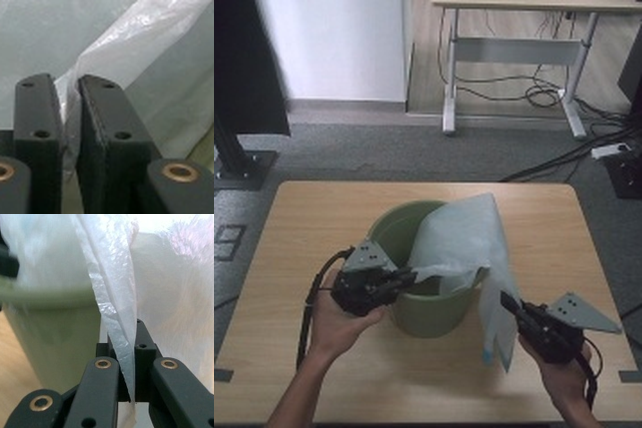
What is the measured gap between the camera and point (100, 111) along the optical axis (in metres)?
0.094

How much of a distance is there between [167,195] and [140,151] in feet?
0.046

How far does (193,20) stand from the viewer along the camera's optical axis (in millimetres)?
121

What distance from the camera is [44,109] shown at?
0.094 m

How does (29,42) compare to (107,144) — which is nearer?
(107,144)

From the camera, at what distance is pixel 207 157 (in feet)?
0.415

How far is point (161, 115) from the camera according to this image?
0.129 meters

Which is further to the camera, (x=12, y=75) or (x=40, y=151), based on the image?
(x=12, y=75)

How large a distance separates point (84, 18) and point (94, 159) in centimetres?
6.8

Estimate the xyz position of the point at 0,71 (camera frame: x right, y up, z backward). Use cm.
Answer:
(-3.9, 1.3, -15.0)

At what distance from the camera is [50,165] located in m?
0.082

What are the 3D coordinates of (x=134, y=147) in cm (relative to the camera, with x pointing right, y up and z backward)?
(0.5, -0.8, -8.2)

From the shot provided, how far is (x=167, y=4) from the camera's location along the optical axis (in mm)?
121

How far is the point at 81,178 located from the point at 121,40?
0.041 m

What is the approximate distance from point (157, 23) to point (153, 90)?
19mm

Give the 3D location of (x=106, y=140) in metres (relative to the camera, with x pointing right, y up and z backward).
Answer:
(0.000, -0.007, -0.083)

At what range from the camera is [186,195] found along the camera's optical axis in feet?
0.234

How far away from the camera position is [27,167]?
7.5 cm

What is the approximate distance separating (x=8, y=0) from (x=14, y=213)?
0.347ft

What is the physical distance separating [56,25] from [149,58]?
0.041 meters
